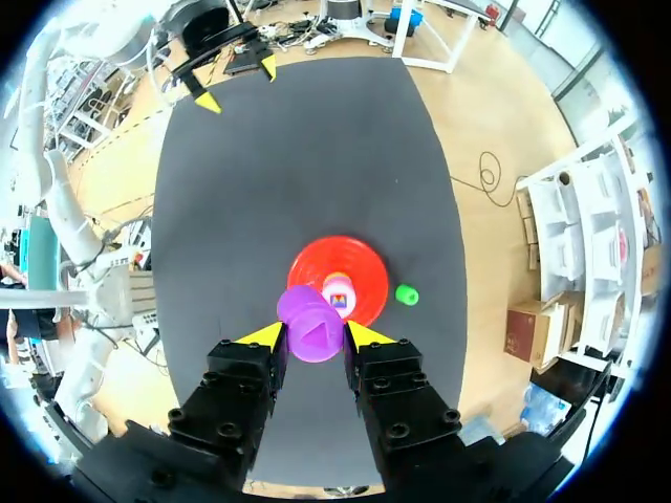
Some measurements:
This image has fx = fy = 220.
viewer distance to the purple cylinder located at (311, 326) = 11.0 cm
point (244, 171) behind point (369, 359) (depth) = 33.7 cm
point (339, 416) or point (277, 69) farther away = point (277, 69)
